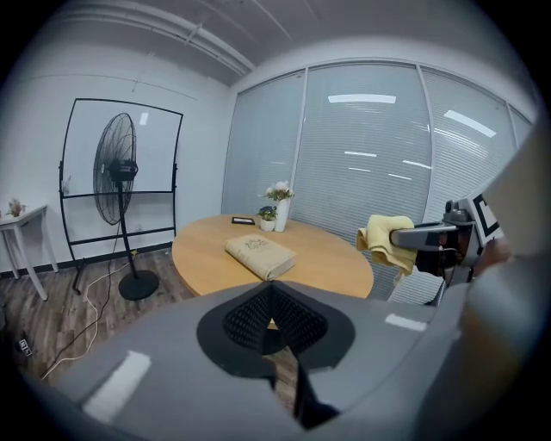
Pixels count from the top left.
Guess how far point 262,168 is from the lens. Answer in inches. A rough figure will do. I'd estimate 54in.
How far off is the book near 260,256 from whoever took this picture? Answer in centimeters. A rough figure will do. 40cm.
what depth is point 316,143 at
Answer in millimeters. Around 1020mm.
